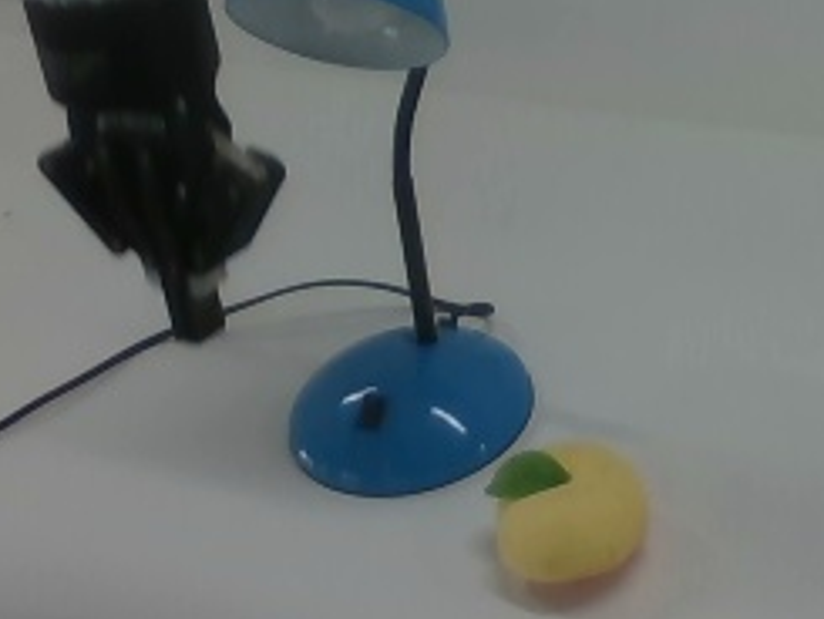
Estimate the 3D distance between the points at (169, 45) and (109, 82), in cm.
2.9
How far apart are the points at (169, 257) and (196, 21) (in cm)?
11.3
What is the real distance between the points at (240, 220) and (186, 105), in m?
0.054
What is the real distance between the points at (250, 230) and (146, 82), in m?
0.089
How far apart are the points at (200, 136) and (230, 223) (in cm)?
4.0
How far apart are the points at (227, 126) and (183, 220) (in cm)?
5.1
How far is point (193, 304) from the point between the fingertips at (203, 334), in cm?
2.3
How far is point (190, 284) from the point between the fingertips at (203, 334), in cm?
3.3
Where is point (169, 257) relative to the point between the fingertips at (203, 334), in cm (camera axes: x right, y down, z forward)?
-0.8, -3.7, -3.2
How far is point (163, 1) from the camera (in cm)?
84.9
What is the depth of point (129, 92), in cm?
85.4
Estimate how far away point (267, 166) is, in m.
0.882
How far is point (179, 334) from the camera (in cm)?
93.7
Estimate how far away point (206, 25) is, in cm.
87.7
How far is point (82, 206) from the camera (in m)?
0.929
